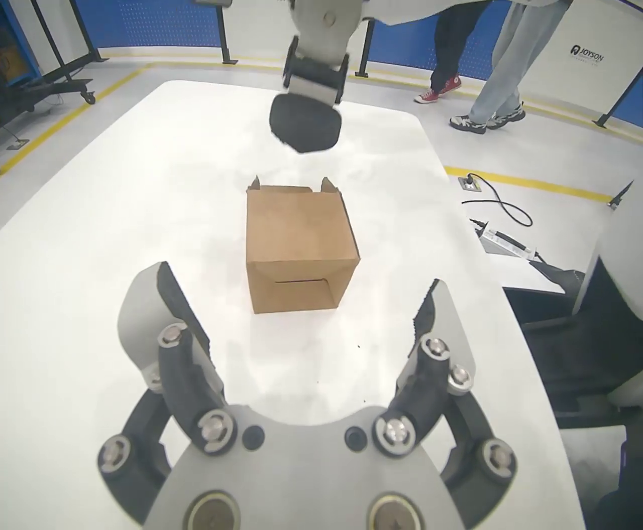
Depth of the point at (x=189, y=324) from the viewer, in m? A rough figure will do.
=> 0.09 metres
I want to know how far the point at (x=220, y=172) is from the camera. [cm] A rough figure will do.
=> 35 centimetres
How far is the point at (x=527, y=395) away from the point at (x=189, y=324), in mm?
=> 288 millimetres
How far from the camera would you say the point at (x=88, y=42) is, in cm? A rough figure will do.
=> 231 centimetres
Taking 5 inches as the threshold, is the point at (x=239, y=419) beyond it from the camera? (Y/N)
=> N
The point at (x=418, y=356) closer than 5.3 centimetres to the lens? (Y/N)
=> N
